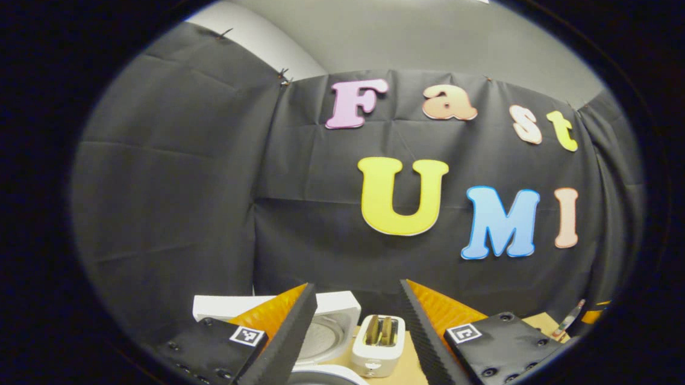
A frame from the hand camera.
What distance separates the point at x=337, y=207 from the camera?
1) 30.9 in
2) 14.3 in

1) 30.9 in

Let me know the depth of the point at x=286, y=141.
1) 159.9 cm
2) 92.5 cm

2) 92.5 cm

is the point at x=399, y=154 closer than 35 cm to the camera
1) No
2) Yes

1) No

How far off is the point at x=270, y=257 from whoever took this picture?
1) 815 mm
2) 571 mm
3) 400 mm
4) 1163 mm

1) 815 mm

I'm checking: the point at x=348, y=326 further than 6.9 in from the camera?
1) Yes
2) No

1) Yes

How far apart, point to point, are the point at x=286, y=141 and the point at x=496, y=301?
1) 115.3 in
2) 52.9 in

2) 52.9 in

